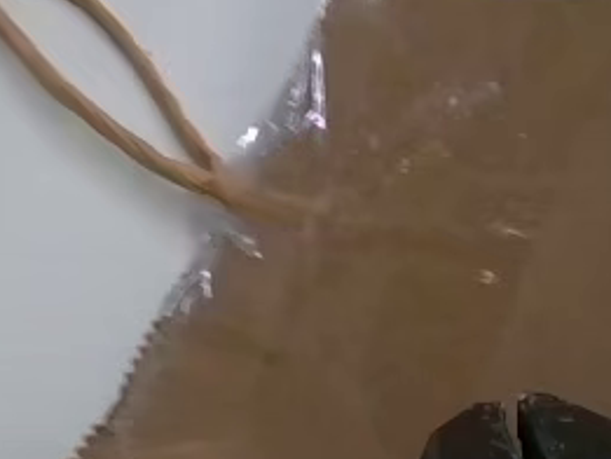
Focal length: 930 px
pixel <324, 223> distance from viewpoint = 0.126 m
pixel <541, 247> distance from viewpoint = 0.113 m
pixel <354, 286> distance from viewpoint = 0.119 m
